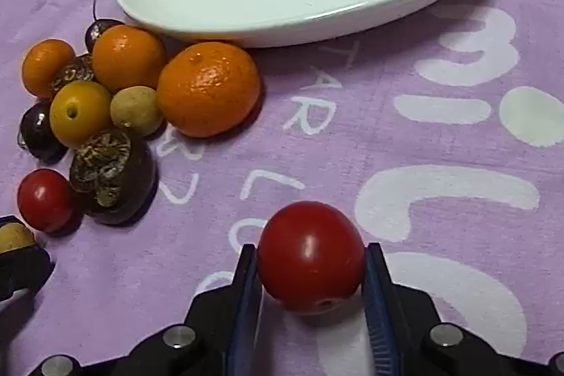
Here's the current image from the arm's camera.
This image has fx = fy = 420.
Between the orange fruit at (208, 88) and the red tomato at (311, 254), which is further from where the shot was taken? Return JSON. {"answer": "orange fruit"}
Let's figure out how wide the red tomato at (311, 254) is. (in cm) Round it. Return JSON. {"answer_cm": 3}
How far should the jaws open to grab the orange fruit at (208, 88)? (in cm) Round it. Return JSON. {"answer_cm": 4}
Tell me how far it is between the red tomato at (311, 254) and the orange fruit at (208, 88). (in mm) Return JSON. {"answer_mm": 88}
